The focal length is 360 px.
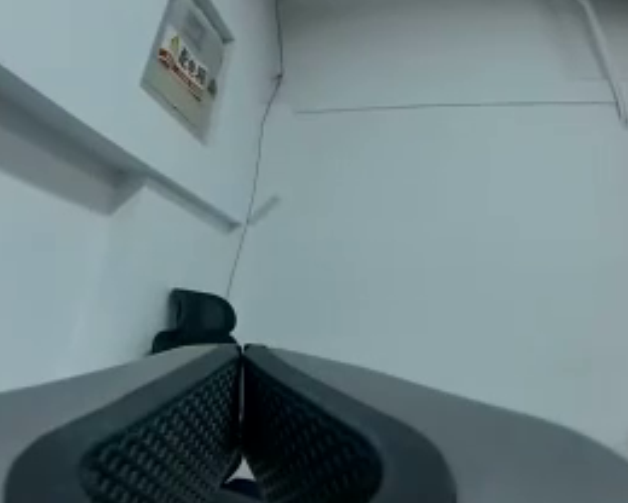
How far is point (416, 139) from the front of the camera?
5.306 ft

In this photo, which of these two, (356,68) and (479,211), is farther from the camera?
(356,68)

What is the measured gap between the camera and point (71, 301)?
2.959ft

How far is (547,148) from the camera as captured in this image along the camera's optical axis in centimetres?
148.3

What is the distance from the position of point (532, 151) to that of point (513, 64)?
0.469 meters

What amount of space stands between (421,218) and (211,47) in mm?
1137

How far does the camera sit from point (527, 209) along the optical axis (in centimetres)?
146.4

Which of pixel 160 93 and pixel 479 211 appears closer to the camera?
pixel 160 93

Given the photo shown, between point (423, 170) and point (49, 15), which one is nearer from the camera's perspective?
point (49, 15)

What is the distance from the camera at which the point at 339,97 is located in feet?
5.669

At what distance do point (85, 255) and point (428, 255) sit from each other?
1.271m

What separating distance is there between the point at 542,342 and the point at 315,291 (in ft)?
3.034

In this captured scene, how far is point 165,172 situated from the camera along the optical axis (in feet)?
3.353

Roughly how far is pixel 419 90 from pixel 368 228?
2.380 ft

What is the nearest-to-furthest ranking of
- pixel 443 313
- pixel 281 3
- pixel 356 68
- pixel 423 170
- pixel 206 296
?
1. pixel 206 296
2. pixel 443 313
3. pixel 423 170
4. pixel 356 68
5. pixel 281 3

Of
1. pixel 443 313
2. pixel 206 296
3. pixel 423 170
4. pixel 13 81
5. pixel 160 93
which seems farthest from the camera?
pixel 423 170

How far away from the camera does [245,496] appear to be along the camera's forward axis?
879mm

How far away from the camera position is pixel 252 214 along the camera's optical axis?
168.8 centimetres

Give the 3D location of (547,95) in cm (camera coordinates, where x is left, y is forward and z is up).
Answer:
(-113.2, 151.5, 67.4)

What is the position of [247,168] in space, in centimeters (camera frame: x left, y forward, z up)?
(29.8, 159.7, 37.5)

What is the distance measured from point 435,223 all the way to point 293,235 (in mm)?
619

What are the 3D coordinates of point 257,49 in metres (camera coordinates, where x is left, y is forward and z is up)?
(0.261, 1.598, 0.994)

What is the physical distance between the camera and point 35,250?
0.762 meters
